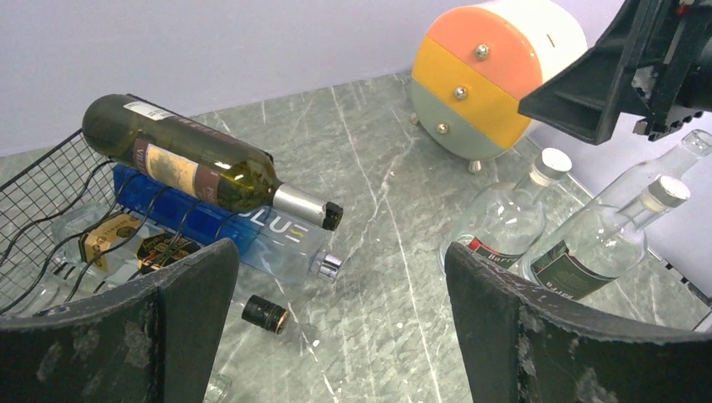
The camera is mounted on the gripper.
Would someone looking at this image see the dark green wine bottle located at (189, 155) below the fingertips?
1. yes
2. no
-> 2.
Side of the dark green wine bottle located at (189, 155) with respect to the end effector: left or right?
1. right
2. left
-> 2.
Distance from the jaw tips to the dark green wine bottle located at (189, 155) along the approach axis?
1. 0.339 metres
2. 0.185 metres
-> 2.
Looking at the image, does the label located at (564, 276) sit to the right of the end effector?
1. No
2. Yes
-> 2.
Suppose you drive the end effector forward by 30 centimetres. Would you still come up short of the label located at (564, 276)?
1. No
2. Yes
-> 1.
